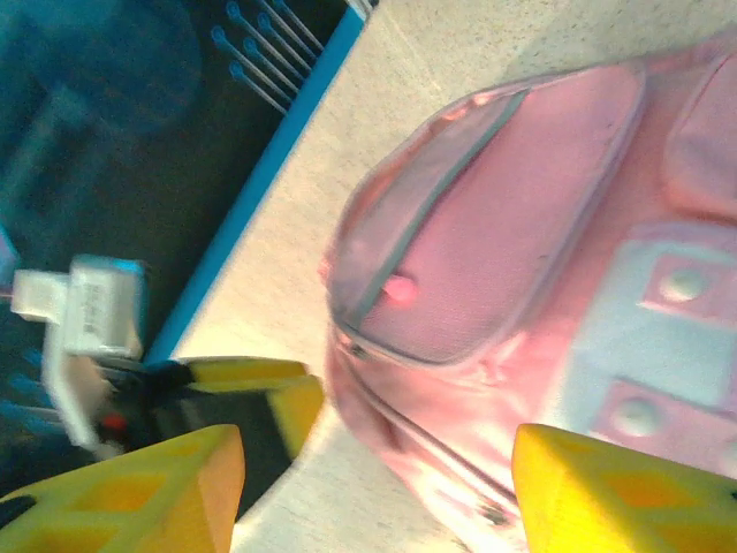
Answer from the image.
<question>Let me know the depth of the surface at [152, 351].
1: 11 inches
2: 17 inches
3: 26 inches</question>
<answer>3</answer>
<question>In terms of distance to the camera, which is greater: the surface at [453, 416] or the surface at [597, 445]?
1: the surface at [453, 416]
2: the surface at [597, 445]</question>
<answer>1</answer>
<question>How much distance separates the camera from the surface at [416, 194]?
1: 11 inches
2: 19 inches</question>
<answer>1</answer>
<question>does the camera sit more than 10 inches from the surface at [93, 327]
1: No
2: Yes</question>
<answer>1</answer>
<question>Tell me whether the surface at [538, 335] is closer to the camera than the surface at [426, 134].
1: No
2: Yes</question>
<answer>2</answer>
